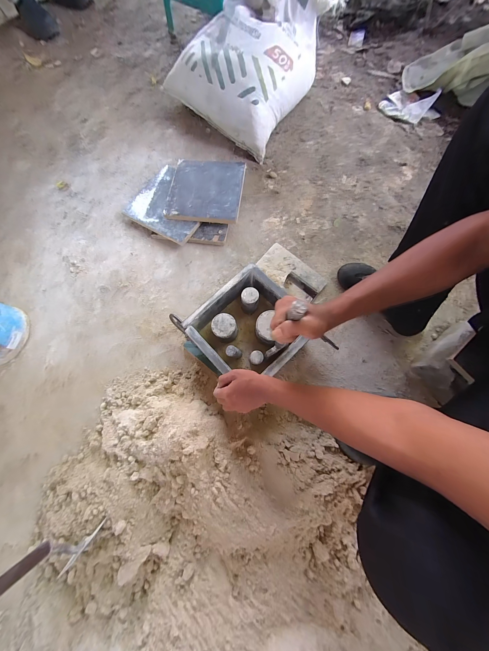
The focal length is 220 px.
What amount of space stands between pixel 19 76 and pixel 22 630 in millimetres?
1920

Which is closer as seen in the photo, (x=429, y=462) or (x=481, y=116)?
(x=429, y=462)

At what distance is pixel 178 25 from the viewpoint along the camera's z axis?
1033 millimetres

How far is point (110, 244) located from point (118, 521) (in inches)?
29.19

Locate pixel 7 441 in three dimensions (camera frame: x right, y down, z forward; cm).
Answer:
(-61.0, 29.9, 56.5)

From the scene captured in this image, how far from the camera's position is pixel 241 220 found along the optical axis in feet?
2.420

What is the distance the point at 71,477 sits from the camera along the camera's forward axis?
1.757 ft

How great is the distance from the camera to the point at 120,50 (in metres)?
0.974

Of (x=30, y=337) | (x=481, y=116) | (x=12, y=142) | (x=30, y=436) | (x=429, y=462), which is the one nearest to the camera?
(x=429, y=462)

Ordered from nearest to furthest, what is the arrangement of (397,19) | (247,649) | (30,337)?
(247,649), (30,337), (397,19)

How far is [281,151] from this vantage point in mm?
815

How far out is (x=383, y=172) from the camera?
769 mm

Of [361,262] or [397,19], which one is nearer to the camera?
[361,262]

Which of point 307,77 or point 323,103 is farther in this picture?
point 323,103

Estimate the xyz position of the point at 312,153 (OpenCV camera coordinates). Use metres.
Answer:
(0.250, -0.634, 0.809)

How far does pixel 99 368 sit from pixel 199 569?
52.4 centimetres

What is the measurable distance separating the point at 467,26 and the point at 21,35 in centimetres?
200.7

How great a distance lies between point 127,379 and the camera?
60.9cm

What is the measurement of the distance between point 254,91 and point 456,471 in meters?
0.998

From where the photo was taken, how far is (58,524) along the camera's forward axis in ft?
1.609

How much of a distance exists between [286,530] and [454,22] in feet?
6.787

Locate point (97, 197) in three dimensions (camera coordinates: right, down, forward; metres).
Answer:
(-0.517, -0.448, 0.772)

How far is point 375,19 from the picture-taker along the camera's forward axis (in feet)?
3.386
